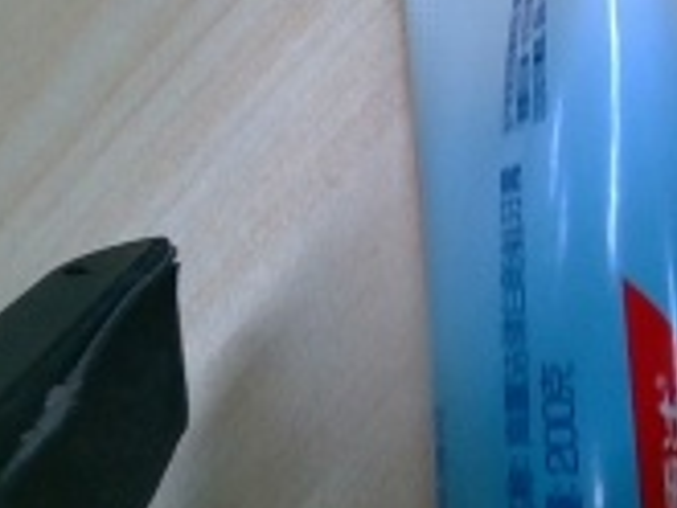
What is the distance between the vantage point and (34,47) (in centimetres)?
13.9

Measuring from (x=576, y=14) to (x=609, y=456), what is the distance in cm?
4.8

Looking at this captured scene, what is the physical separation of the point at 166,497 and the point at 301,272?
36 mm

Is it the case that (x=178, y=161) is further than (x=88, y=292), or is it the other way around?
(x=178, y=161)

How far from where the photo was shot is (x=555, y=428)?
3.58 inches

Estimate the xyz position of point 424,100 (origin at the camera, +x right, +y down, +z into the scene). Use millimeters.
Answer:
(12, -21, 118)

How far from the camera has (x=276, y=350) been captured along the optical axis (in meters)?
0.129

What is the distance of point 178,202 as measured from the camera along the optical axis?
0.439 feet

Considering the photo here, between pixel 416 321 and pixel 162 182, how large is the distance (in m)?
0.042

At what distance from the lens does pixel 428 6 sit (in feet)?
0.397

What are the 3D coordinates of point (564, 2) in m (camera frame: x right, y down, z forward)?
(0.026, -0.029, 0.098)

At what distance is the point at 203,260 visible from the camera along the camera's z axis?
0.132 meters

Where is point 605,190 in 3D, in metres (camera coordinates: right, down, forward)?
(0.029, -0.007, 0.092)

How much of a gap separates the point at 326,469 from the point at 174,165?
0.161 ft

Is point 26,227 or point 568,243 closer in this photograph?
point 568,243

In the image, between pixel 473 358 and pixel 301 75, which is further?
pixel 301 75

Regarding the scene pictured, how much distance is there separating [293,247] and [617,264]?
55mm

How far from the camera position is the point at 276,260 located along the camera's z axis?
13.2 centimetres

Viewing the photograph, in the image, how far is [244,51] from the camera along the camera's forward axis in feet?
0.455

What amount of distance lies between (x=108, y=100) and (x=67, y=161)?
0.011 meters

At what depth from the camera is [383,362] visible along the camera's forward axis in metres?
0.129
